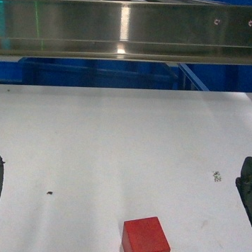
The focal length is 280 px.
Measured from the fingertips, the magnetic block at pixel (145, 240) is 191 mm away.
